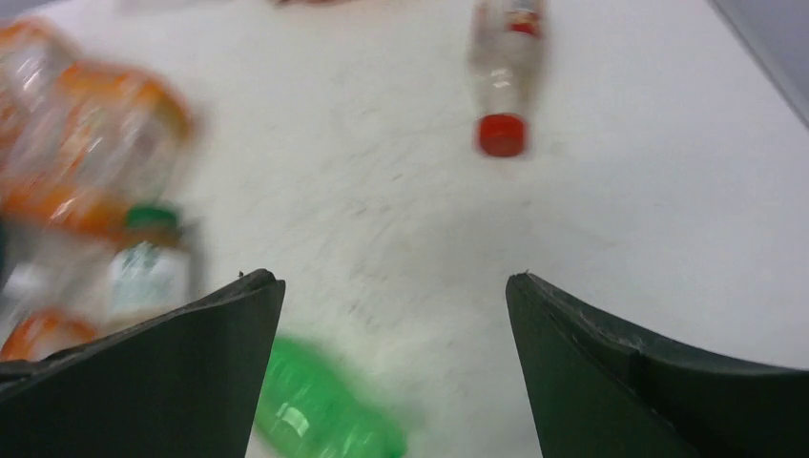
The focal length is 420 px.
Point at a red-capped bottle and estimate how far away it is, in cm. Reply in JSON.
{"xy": [507, 29], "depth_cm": 32.0}
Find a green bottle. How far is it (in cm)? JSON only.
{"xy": [316, 424], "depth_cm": 24.0}
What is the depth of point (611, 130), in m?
0.33
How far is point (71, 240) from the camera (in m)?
0.32
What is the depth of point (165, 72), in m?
0.43
